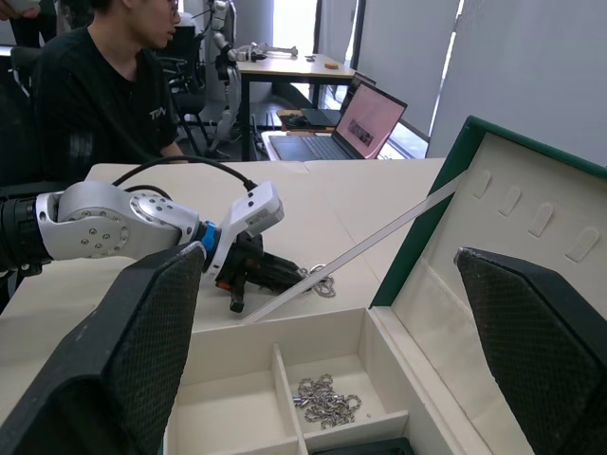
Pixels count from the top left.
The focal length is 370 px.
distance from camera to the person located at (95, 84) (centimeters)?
83.5
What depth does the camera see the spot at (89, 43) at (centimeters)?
83.0
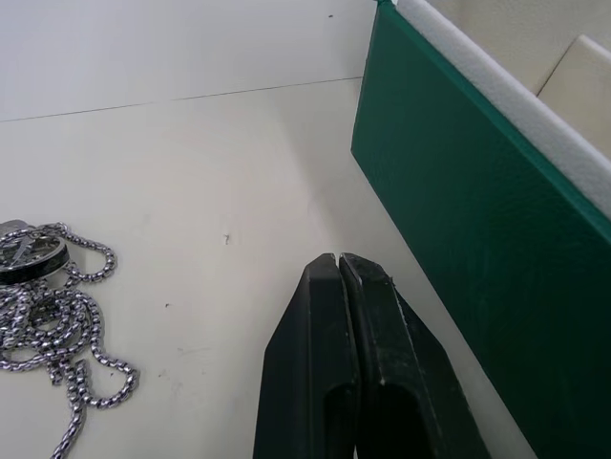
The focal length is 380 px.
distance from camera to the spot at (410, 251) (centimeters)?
12.2
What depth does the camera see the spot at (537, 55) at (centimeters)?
12.9
